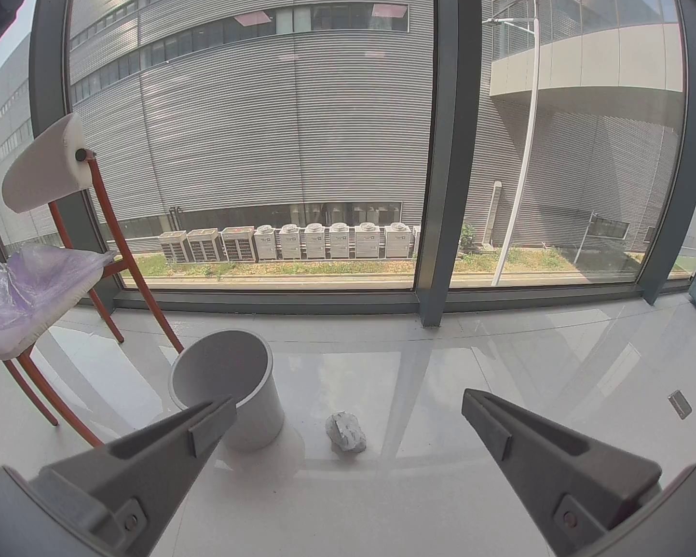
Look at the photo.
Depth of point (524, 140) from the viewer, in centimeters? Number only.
67.4

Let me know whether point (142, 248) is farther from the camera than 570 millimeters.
Yep.

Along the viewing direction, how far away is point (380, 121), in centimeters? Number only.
67.6

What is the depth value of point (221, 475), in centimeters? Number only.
46.2

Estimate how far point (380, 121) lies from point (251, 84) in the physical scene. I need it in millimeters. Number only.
408

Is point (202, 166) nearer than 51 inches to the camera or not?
Yep.

